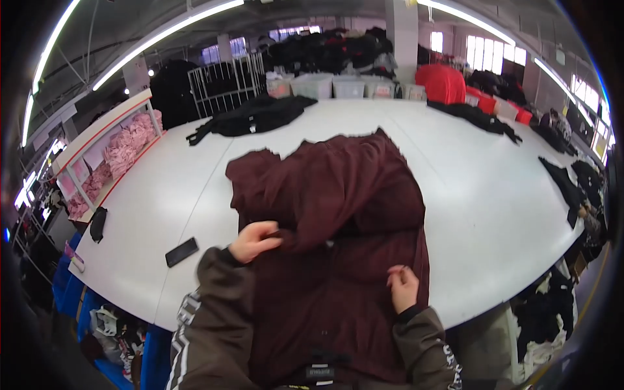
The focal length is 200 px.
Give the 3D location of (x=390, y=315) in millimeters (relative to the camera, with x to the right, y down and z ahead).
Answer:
(172, 274, 371)

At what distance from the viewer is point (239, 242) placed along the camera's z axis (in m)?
0.363

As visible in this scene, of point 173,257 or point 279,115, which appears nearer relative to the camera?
point 173,257

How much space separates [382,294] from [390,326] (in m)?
0.085

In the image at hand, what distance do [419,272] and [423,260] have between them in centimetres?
4.7

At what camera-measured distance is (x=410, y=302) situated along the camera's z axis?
0.378 meters

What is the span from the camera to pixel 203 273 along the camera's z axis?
0.321 meters

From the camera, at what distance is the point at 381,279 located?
0.453 metres

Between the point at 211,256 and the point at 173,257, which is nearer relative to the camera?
the point at 211,256

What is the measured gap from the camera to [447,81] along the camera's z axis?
11.445 feet

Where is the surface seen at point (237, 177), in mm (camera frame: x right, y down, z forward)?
(-317, -70, 778)

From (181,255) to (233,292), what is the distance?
1.607ft

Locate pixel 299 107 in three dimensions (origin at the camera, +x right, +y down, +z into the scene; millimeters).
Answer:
(-130, -747, 1591)

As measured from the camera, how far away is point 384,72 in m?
4.336

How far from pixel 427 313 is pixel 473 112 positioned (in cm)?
216.1

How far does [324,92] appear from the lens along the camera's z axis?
3.927m

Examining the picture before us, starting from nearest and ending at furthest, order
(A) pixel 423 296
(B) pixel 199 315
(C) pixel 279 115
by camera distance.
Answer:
(B) pixel 199 315 < (A) pixel 423 296 < (C) pixel 279 115

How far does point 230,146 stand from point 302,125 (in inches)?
21.38

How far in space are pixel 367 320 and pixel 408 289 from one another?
4.85 inches

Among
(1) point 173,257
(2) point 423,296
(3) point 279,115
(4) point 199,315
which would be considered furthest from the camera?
(3) point 279,115

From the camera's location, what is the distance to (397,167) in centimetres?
58.9

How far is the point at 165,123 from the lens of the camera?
5783 mm
